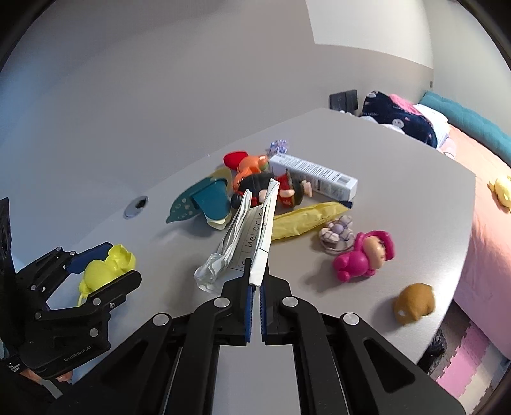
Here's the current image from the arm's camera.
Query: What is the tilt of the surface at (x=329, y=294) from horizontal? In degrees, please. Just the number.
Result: 0
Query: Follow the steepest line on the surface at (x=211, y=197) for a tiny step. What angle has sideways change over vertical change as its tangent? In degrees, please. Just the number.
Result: 57
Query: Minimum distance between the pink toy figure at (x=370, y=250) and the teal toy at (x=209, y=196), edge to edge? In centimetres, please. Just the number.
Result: 13.0
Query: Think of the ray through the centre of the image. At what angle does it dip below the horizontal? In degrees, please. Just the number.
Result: 43
